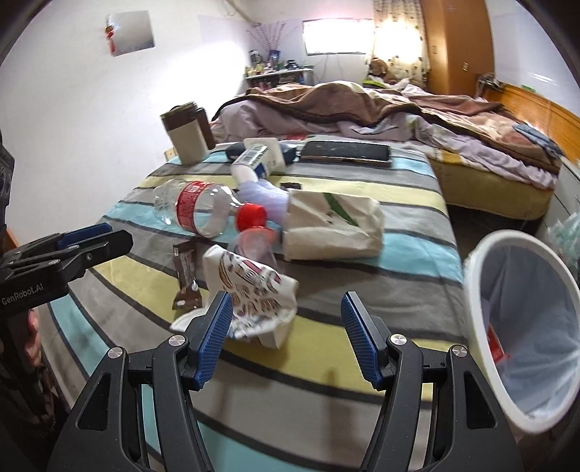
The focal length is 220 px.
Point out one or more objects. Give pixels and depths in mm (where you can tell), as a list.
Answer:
- crumpled printed paper cup [254, 291]: 146 mm
- white trash bin [526, 327]
- cream paper bag [332, 226]: 172 mm

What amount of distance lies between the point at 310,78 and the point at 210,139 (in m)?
2.496

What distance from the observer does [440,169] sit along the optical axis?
1.944 ft

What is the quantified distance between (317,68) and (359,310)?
299.3 centimetres

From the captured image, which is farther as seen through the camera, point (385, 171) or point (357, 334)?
point (385, 171)

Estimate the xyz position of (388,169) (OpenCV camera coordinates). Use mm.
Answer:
(159, -109, 303)

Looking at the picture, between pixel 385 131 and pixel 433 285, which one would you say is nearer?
pixel 433 285

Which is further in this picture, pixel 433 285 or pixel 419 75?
pixel 419 75

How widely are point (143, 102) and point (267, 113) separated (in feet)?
3.613

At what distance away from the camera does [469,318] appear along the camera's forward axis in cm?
12.3

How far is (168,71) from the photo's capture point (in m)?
1.184

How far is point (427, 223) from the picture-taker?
202 mm

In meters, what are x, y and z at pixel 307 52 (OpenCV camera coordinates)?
(0.284, -2.310, 2.014)

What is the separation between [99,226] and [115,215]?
0.780 ft

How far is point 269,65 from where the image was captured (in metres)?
2.127

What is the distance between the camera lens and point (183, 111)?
1.176 feet

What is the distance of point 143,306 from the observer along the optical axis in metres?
0.183

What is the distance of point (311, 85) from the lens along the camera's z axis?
2.194 m
